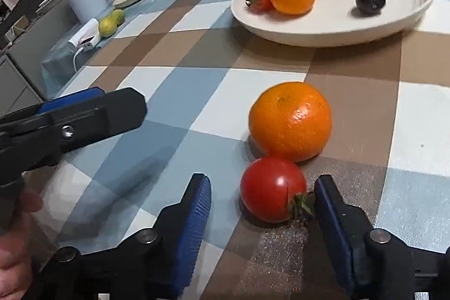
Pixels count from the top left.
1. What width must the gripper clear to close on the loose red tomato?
1.0 inches
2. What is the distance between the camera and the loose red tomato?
4.5 inches
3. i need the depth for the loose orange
5.1 inches
